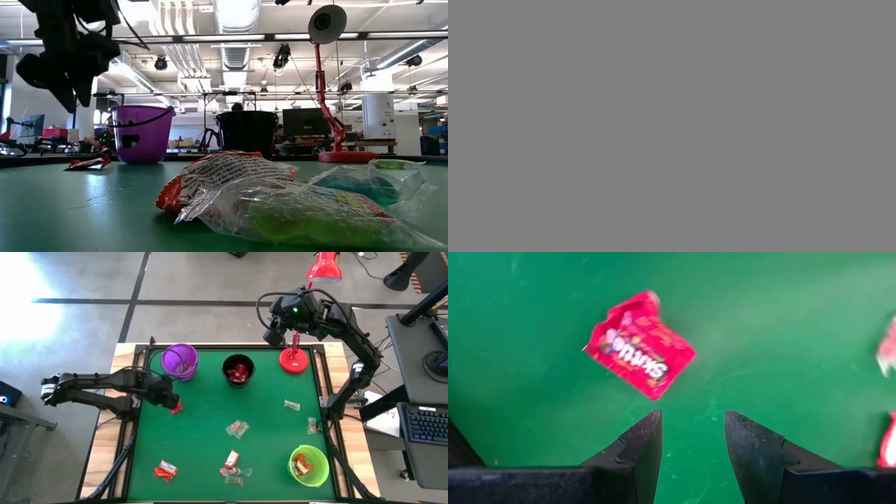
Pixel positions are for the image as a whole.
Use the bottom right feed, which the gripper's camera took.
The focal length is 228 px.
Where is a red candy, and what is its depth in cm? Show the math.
Pixel: (639, 345)
Edges: (607, 311), (679, 373)
Span in the image = sqrt((679 - 607)**2 + (373 - 311)**2) = 95 px
Physical span ~ 7.8 cm
Depth = focal length * physical span / span in the image = 228 * 7.8 / 95 = 18.7 cm
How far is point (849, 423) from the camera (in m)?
0.287
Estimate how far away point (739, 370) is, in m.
0.230
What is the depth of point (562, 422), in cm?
19.4
